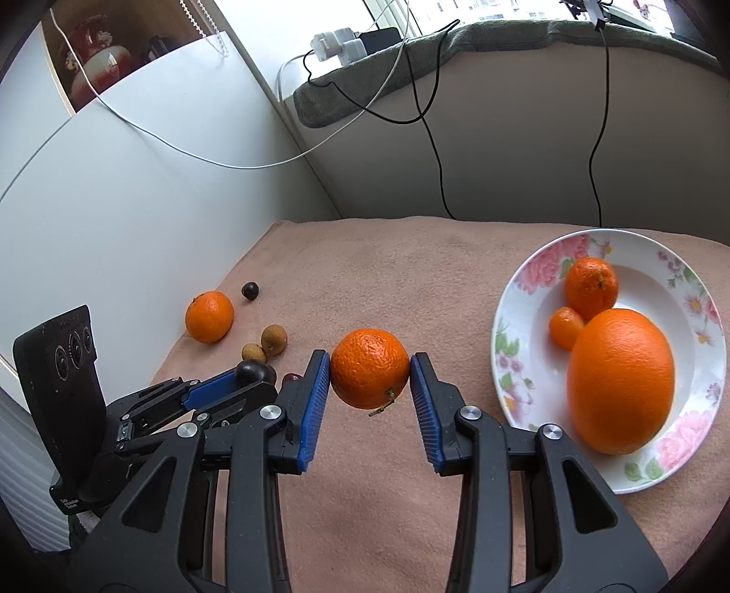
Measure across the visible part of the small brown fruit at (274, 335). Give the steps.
Actual size ~ 3.0 cm
Edge pixels: (274, 324), (274, 355)
Size in pixels = 355 - 324 = 31 px
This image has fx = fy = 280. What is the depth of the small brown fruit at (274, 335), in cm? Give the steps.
Distance from the camera = focal length * actual size / size in pixels = 280 * 3.0 / 31 = 27.1 cm
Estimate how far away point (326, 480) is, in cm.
16.1
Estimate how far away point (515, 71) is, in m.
0.22
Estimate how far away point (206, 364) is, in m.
0.31
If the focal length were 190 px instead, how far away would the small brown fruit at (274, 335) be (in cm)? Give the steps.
Distance from the camera = focal length * actual size / size in pixels = 190 * 3.0 / 31 = 18.4 cm
